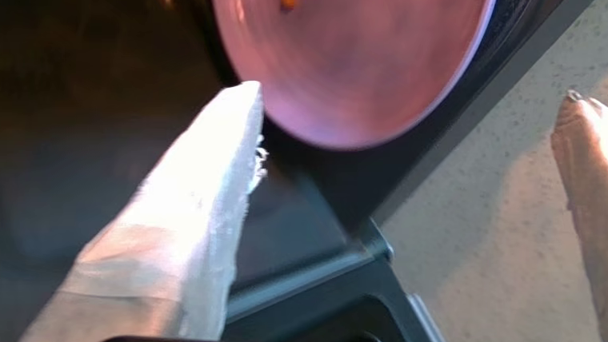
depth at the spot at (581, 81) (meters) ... 0.238
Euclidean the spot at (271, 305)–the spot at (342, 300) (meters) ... 0.047
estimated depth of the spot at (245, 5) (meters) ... 0.319
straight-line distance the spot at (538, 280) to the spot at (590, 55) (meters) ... 0.124
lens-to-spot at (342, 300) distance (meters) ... 0.332
